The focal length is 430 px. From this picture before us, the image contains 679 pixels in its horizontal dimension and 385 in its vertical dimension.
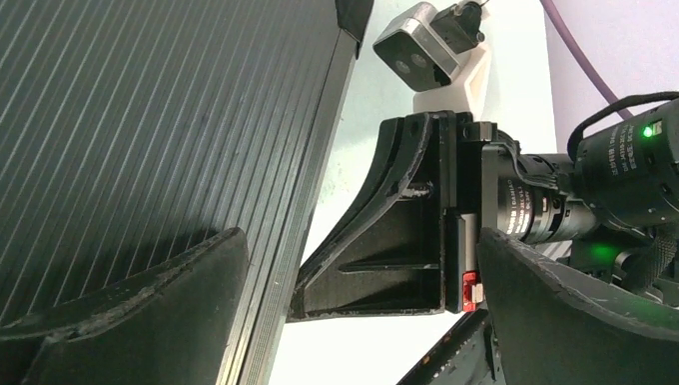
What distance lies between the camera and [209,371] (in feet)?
0.41

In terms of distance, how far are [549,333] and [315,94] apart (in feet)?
0.41

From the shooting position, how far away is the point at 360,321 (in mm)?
349

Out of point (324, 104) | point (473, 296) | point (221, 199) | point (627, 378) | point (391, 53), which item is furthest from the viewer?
point (391, 53)

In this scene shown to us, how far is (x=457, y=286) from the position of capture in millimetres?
201

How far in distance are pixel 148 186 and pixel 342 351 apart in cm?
24.6

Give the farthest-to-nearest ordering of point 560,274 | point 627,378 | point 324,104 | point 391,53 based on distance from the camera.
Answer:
point 391,53 > point 324,104 > point 560,274 > point 627,378

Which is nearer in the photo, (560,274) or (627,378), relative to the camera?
(627,378)

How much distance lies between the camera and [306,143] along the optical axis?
175mm

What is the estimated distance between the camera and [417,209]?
0.685 feet

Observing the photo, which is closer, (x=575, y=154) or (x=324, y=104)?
(x=324, y=104)

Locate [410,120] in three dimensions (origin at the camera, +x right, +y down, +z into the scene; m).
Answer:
(0.037, -0.037, 0.220)

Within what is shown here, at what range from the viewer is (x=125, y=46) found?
12.4 cm

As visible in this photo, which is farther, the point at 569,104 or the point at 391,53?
the point at 569,104

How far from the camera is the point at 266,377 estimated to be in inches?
6.38

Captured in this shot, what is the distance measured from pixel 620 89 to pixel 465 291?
677 millimetres

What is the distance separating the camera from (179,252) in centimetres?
13.6

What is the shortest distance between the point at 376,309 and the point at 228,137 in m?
0.11

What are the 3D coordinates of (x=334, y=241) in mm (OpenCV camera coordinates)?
(-2, 24, 210)

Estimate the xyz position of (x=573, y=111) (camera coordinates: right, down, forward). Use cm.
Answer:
(42.0, -14.5, 74.2)

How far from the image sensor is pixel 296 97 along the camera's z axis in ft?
0.56

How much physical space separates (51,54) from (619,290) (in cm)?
14.6
